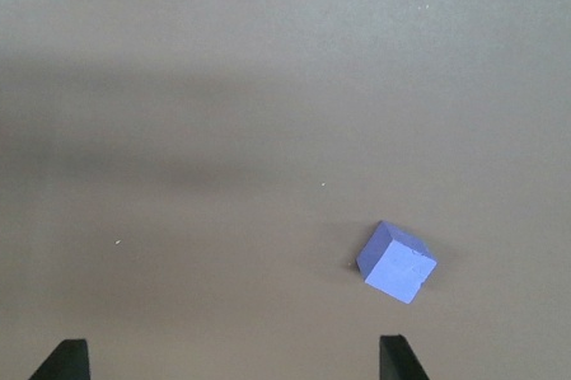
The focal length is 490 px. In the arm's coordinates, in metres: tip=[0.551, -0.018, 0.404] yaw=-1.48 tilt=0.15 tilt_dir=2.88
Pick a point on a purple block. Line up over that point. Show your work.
Purple block: pixel (394, 262)
Going straight down, the gripper lands at: (274, 125)
Error right in the picture ≈ 0.133 m
Error up in the picture ≈ -0.142 m
Picture right, in the arm's axes = (cos(yaw), sin(yaw)) = (cos(-1.48), sin(-1.48)) = (0.091, -0.996)
Picture up, in the arm's axes = (-sin(yaw), cos(yaw)) = (0.996, 0.091)
Move = error right × picture right + error up × picture up = 0.133 × (0.091, -0.996) + (-0.142) × (0.996, 0.091) = (-0.129, -0.145) m
Goal = tip + move = (0.551, -0.018) + (-0.129, -0.145) = (0.422, -0.163) m
Distance to move = √((-0.129)² + (-0.145)²) = 0.194 m
Lined up already (within 0.02 m)? 0.194 ≥ 0.02, so no
